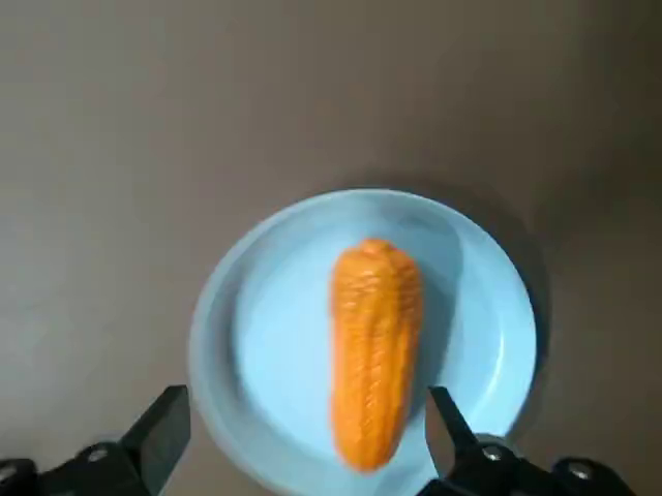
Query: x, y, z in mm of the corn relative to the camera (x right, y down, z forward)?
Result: (19, 46, 178)
